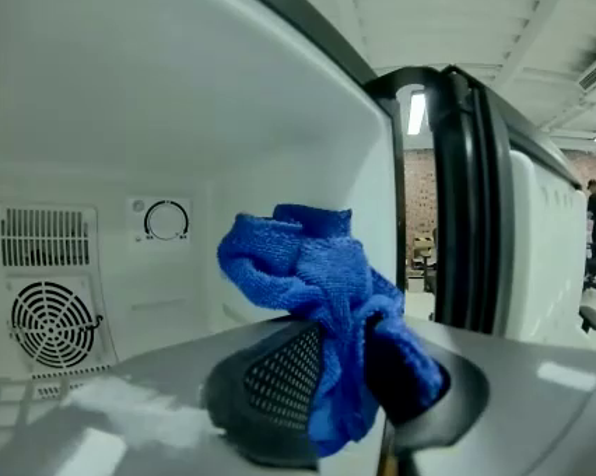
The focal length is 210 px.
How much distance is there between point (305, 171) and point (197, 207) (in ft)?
0.50

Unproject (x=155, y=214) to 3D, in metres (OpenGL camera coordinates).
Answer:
(-0.147, 0.019, -0.203)

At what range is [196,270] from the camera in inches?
9.14

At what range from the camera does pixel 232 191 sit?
0.659 feet

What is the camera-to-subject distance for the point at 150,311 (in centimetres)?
19.9

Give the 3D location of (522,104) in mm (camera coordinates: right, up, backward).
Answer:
(3035, 1748, -1526)

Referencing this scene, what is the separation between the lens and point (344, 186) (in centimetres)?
11.5

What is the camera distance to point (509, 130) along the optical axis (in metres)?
0.07

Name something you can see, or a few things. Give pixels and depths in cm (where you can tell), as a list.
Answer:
- round fan grille (52,324)
- dial (165,221): 21.0 cm

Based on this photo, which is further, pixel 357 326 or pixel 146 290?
pixel 146 290

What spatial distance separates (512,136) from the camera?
77mm

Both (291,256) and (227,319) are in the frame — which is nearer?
(291,256)

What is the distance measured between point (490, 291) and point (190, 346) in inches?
5.25

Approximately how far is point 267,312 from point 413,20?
7.705ft

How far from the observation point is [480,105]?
2.66 inches

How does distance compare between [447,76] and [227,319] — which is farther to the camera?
[227,319]

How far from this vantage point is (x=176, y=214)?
0.711 feet

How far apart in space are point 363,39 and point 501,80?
1760 mm
